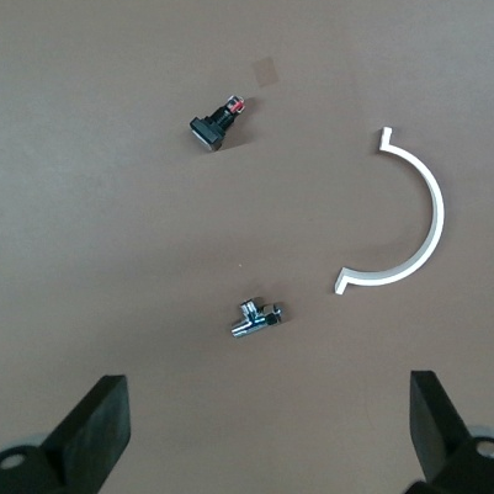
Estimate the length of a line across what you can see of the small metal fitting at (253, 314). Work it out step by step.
Physical span ≈ 3.4 cm
Edge pixels: (249, 301), (259, 329)
Span in the image = √((259 − 249)² + (329 − 301)²) = 30 px
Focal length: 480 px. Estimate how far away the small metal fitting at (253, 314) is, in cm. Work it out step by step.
Distance from the camera = focal length × physical span ÷ span in the image = 480 × 3.4 ÷ 30 = 54.4 cm
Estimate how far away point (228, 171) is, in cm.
54.3
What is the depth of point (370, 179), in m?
0.54
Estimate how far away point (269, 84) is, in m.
0.53
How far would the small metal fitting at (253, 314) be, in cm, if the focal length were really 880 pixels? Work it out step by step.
Distance from the camera = focal length × physical span ÷ span in the image = 880 × 3.4 ÷ 30 = 99.7 cm
